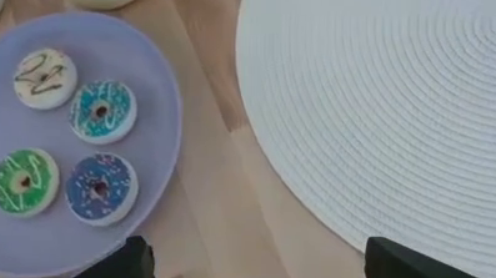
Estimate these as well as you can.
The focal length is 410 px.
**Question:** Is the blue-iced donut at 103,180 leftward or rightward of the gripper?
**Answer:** Left.

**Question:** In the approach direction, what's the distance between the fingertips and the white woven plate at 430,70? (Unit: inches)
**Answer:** 7.2 inches.

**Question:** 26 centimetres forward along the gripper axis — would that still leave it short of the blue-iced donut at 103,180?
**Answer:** No.

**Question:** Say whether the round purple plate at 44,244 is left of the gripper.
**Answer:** Yes.

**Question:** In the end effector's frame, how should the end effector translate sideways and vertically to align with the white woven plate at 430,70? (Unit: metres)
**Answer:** 0.127 metres right and 0.030 metres up.

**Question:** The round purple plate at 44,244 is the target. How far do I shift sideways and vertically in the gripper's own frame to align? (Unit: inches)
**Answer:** 5.1 inches left and 3.1 inches down.

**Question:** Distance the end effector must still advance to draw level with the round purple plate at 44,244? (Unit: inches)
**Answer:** 5.6 inches.

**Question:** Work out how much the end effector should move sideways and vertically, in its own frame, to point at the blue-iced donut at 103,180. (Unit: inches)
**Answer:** 3.6 inches left and 1.5 inches down.

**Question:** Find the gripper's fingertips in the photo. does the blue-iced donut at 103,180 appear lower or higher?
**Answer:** Higher.

